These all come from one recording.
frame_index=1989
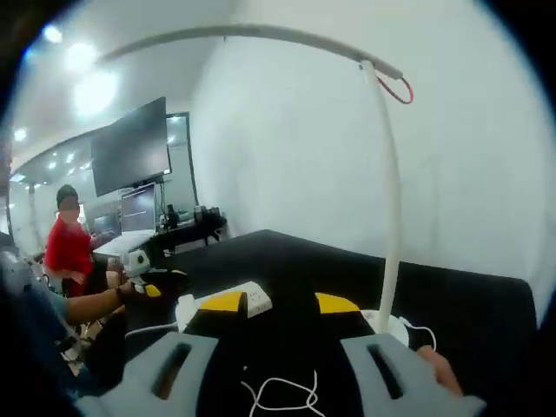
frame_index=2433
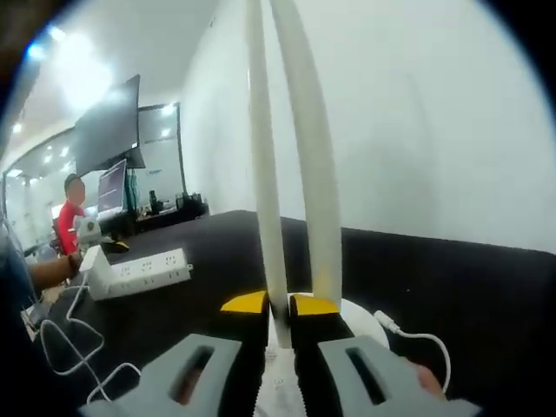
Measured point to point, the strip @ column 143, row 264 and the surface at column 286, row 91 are 56.8 cm apart.
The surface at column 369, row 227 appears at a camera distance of 36.6 cm.
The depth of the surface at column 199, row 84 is 123.5 cm.
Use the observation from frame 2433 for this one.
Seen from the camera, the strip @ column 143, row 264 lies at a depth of 23.3 cm.
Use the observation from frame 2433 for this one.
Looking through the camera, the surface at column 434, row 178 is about 23.0 cm away.
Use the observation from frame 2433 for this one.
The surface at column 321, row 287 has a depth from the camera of 9.5 cm.
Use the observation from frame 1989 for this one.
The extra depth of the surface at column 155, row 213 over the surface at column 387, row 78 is 35.8 cm.
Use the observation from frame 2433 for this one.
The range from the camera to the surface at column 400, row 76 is 21.6 cm.
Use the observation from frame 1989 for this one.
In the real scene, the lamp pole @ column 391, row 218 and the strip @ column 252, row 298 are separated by 30.3 cm, point to point.
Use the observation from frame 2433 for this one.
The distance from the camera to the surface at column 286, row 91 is 47.6 cm.
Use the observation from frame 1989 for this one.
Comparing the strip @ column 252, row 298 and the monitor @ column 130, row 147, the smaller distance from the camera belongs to the strip.
